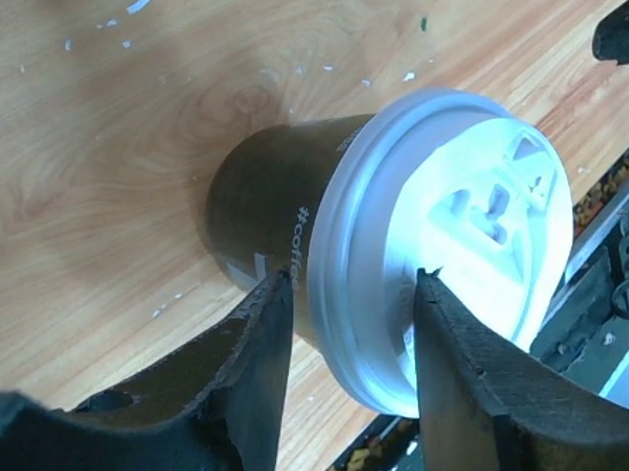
Is the white lid near (445, 200) to your left, gripper-wise? Answer yes or no.
Answer:
no
Please estimate how far the white lid near (445, 200) lies ahead of the gripper tips along its pointing axis. I need it in mm.
Answer:
17 millimeters
